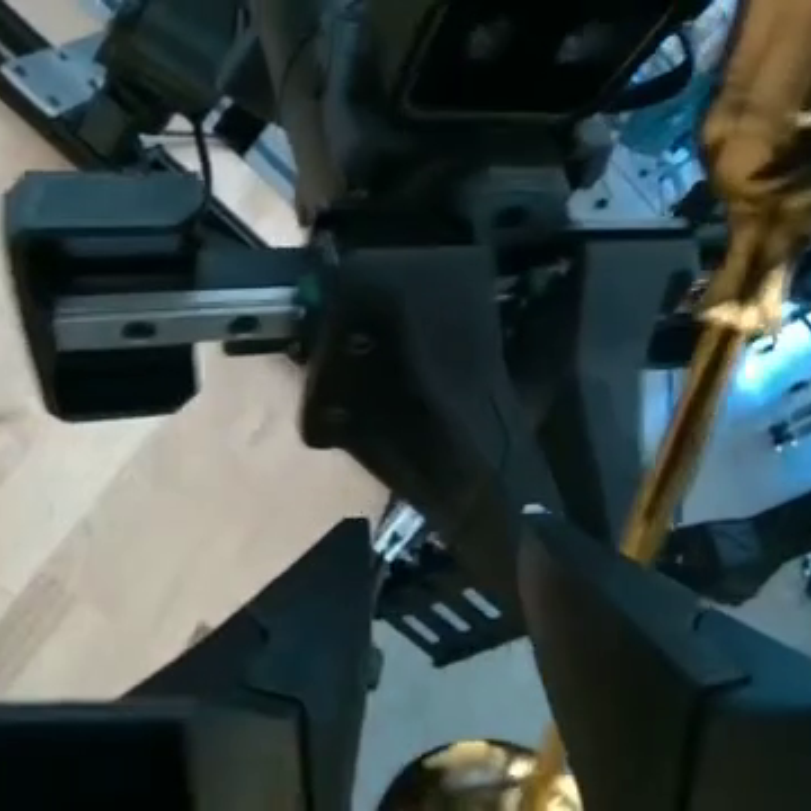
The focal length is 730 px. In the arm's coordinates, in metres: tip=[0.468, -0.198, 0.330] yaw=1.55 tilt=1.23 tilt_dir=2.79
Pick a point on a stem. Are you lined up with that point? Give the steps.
Stem: pixel (681, 440)
Spot straight below the gripper: left of the image
Gap right in the image ≈ 0.011 m
Gap up in the image ≈ 0.004 m
Image right, in the arm's axes = (cos(yaw), sin(yaw)) = (cos(1.55), sin(1.55)) = (0.021, 1.000)
Image up, in the arm's axes = (-sin(yaw), cos(yaw)) = (-1.000, 0.021)
Move = gap right × image right + gap up × image up = 0.011 × (0.021, 1.000) + 0.004 × (-1.000, 0.021) = (-0.004, 0.011) m
Target = tip + move = (0.468, -0.198) + (-0.004, 0.011) = (0.464, -0.187) m
Distance to move = √((-0.004)² + 0.011²) = 0.012 m
Lined up (within 0.02 m)? 0.012 < 0.02, so yes
